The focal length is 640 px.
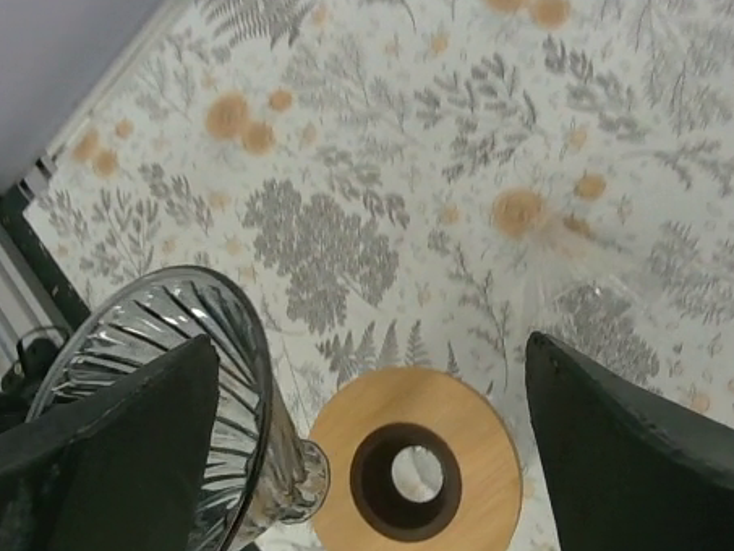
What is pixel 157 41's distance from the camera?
0.62 m

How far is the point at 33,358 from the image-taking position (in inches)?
24.22

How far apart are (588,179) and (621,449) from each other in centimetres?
40.1

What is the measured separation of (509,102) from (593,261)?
139mm

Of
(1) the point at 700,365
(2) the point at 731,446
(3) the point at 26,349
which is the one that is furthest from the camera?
(3) the point at 26,349

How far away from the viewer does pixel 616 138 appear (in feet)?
1.49

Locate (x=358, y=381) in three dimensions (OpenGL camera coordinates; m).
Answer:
(-0.004, -0.058, -0.351)

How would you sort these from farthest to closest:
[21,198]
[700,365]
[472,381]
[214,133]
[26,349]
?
1. [21,198]
2. [26,349]
3. [214,133]
4. [472,381]
5. [700,365]

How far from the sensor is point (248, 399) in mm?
197

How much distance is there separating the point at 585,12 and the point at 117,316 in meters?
0.42

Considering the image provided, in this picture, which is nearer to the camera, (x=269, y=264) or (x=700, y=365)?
(x=700, y=365)

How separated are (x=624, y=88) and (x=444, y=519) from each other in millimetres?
328

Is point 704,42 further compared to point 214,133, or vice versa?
point 214,133

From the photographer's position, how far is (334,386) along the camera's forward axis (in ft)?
1.67

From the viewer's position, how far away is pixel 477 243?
48.3 centimetres

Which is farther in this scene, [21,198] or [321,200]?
[21,198]

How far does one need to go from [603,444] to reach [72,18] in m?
0.69

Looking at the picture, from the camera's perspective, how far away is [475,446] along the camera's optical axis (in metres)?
0.32

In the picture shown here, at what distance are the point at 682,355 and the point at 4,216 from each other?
672 millimetres

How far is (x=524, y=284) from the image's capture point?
466mm

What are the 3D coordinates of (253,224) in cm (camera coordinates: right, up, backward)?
(-9.9, 4.5, -55.6)

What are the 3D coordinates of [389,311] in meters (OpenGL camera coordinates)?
(0.018, -0.029, -0.501)

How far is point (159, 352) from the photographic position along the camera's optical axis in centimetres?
22.1
